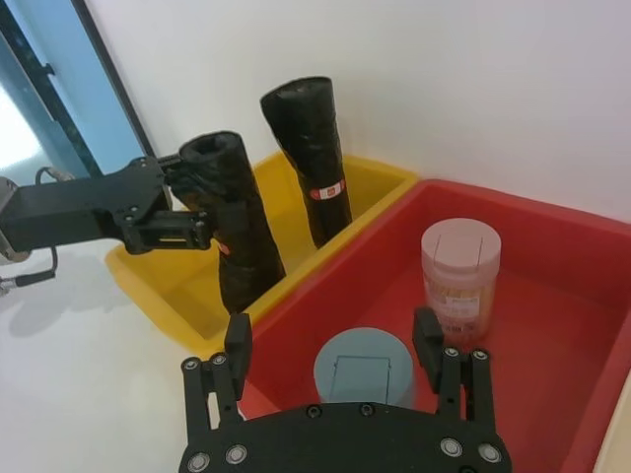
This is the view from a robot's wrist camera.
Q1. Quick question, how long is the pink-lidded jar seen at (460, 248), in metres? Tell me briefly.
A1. close to 0.091 m

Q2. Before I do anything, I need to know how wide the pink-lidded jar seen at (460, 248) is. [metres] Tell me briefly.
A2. About 0.043 m.

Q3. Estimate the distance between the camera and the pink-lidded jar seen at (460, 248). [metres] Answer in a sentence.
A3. It's about 0.243 m away.

